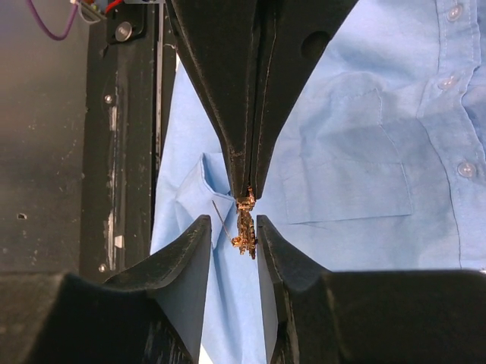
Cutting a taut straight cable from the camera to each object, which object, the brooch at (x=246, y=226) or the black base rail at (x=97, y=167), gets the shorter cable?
the brooch
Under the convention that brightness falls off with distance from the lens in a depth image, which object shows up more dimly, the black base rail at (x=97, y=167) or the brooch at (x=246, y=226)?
the black base rail
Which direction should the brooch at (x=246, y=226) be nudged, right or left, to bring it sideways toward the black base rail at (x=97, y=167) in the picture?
left
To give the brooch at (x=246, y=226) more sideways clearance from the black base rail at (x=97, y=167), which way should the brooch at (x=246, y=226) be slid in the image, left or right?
right
